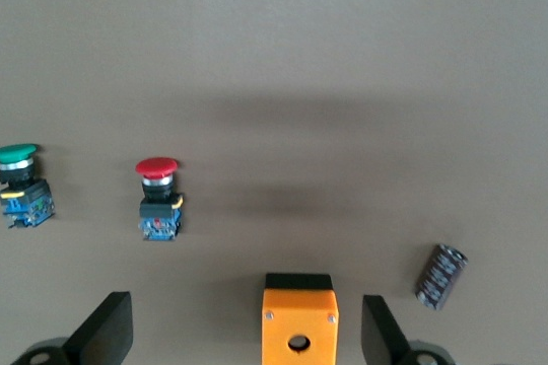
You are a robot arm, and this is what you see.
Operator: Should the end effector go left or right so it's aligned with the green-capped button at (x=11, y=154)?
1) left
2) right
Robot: 1
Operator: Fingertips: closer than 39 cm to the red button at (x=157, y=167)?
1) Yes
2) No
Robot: 1
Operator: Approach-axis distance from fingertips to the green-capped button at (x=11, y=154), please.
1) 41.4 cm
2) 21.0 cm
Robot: 2
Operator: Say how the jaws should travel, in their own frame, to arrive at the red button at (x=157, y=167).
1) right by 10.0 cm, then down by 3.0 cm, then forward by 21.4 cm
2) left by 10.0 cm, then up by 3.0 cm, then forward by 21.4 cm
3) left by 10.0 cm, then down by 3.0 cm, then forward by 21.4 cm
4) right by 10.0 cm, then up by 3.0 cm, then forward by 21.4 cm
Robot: 2
